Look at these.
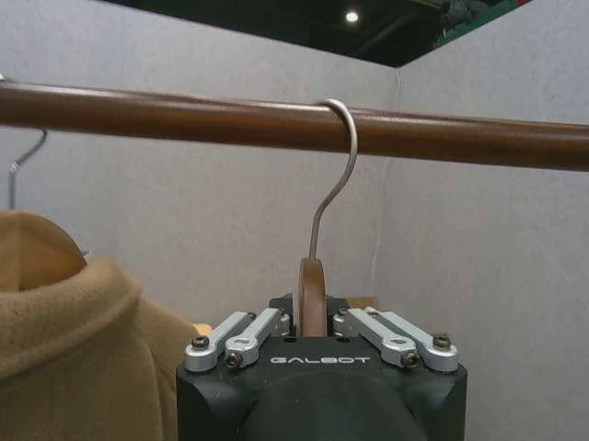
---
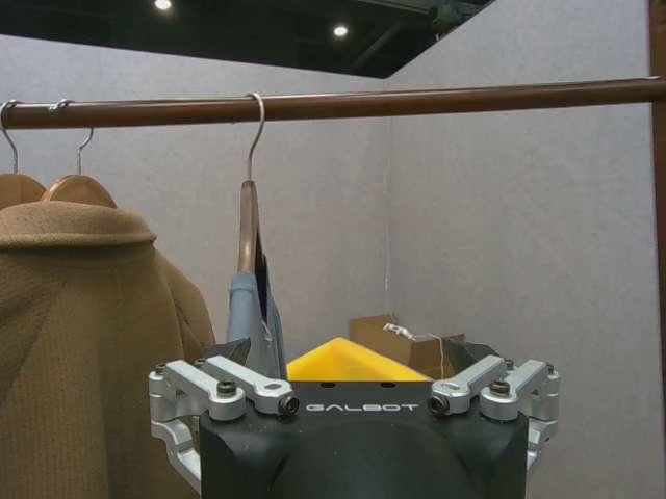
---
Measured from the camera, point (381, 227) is 51.0 inches away.
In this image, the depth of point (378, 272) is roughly 50.9 inches.
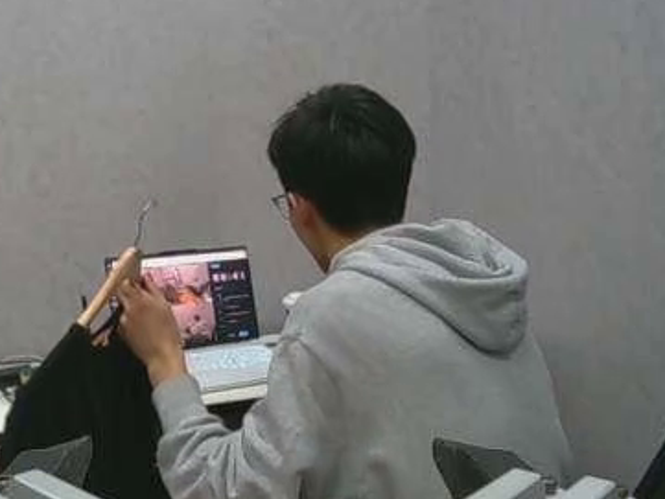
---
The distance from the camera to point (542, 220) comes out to 65.5 inches.
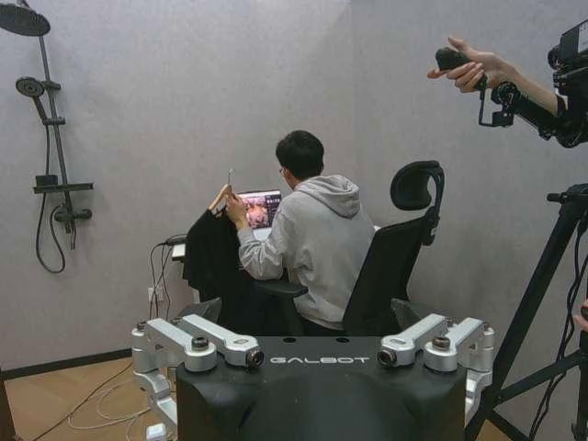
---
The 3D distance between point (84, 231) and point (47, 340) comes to 27.7 inches.
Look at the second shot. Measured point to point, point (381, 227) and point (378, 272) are 5.7 inches apart.
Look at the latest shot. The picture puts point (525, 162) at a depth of 49.0 inches.
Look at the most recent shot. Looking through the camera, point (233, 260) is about 61.9 inches away.
